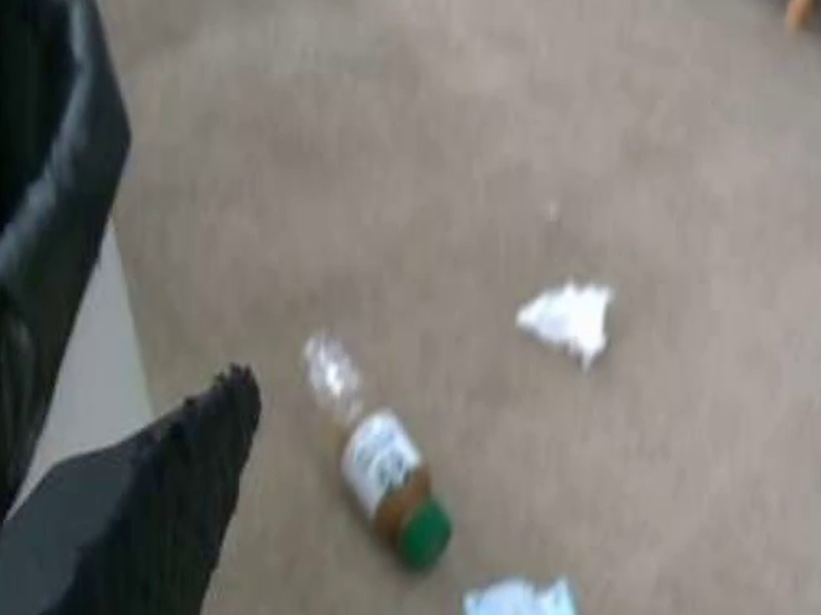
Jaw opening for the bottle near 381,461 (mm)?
54mm.
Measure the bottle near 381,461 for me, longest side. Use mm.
203mm.
